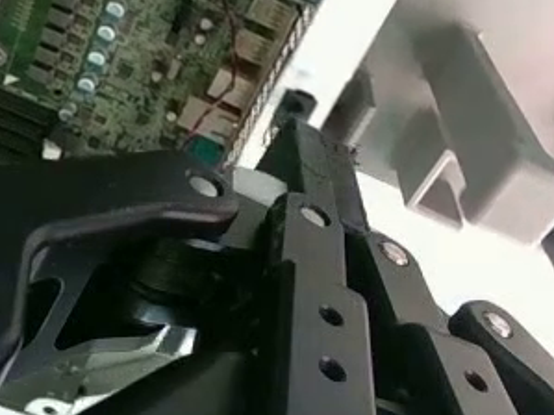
<question>Figure out whether pixel x=245, y=371 or pixel x=469, y=143 is nearer the camera.
A: pixel x=469, y=143 B: pixel x=245, y=371</question>
<answer>B</answer>
<question>Next: pixel x=447, y=297 or pixel x=275, y=302, which is closer to the camera?
A: pixel x=275, y=302 B: pixel x=447, y=297</question>
<answer>A</answer>
<question>Tell me which of pixel x=486, y=386 and pixel x=82, y=397 sits nearer to the lens.
A: pixel x=486, y=386 B: pixel x=82, y=397</question>
<answer>A</answer>
<question>Pixel x=349, y=60 — depth?
A: 2.4 in B: 7.5 in C: 13.3 in D: 4.2 in</question>
<answer>B</answer>
